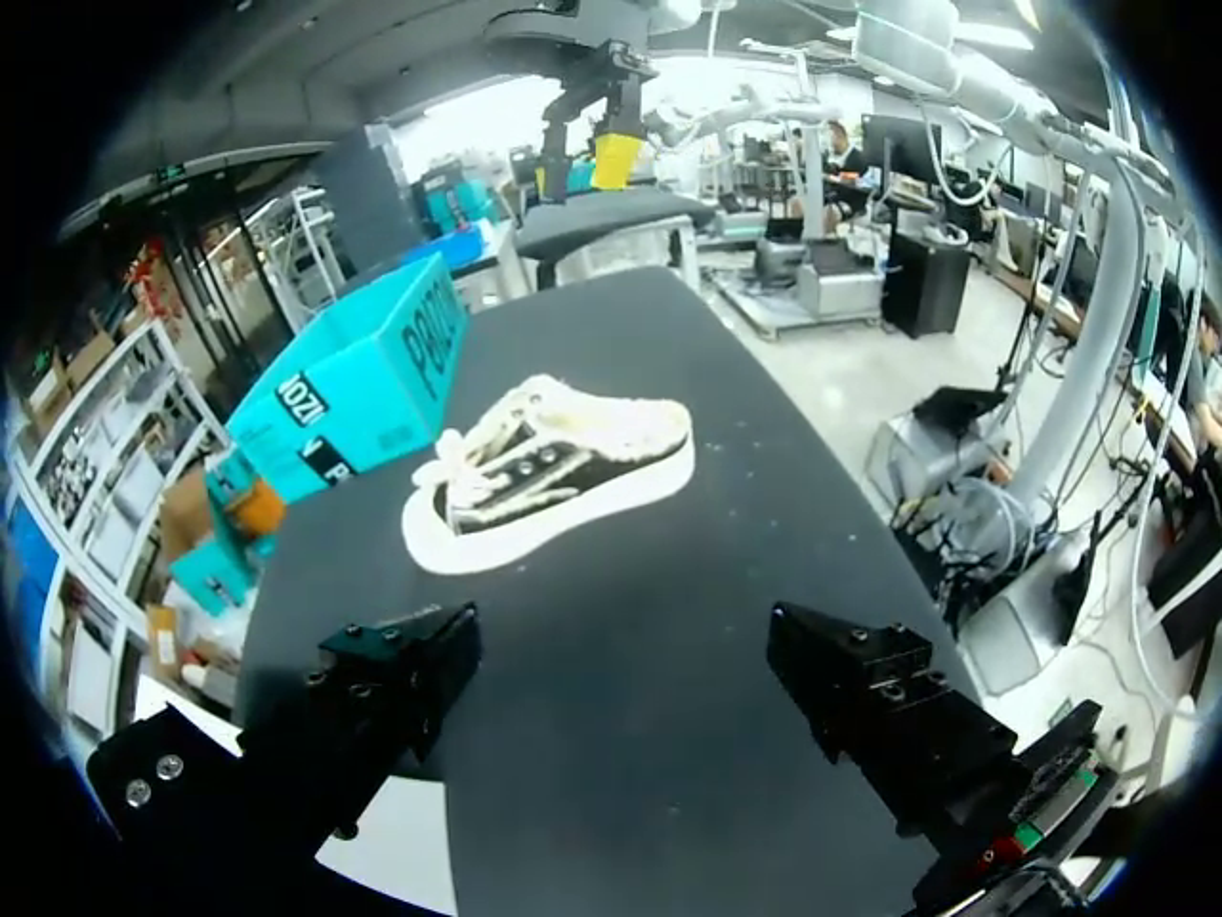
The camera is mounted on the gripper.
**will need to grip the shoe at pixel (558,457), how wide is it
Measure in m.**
0.12 metres

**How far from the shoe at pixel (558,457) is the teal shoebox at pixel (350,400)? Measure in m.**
0.29 metres

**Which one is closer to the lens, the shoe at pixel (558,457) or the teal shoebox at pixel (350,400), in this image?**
The shoe

